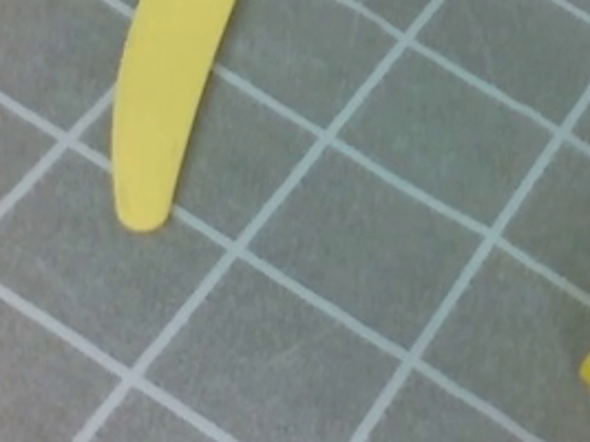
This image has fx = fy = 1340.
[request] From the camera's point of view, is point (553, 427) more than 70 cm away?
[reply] No
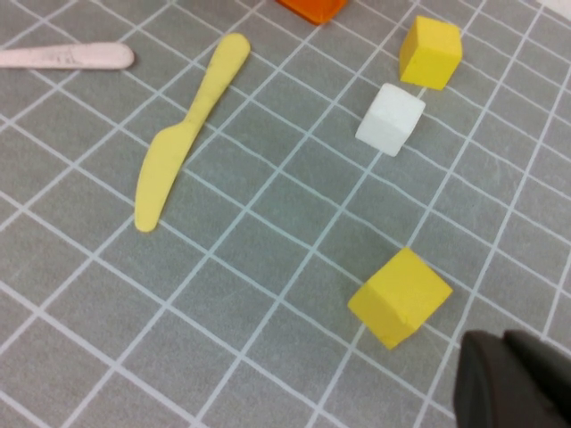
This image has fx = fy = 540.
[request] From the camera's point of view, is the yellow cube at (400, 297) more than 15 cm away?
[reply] Yes
